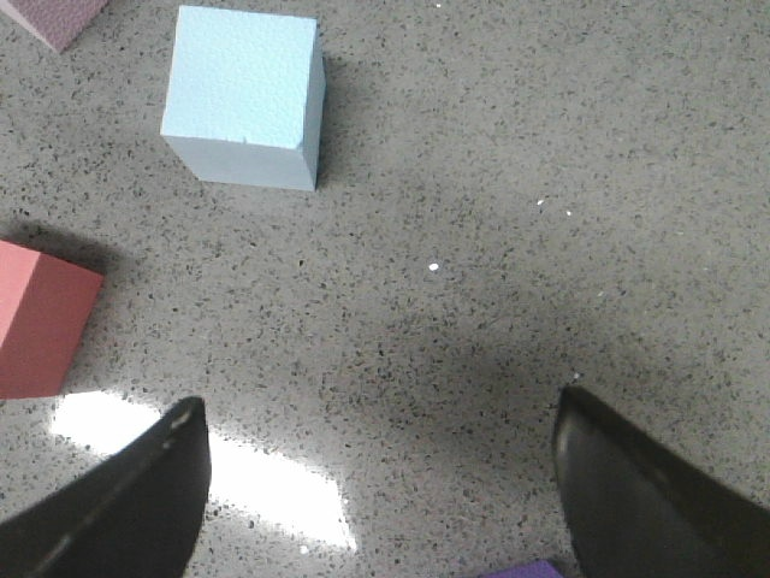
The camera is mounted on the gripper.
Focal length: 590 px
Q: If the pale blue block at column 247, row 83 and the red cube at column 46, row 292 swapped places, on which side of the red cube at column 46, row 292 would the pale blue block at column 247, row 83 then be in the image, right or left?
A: Left.
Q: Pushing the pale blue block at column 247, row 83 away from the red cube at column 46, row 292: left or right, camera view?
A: Right.
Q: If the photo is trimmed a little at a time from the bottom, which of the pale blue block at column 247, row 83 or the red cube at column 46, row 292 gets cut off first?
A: The red cube.
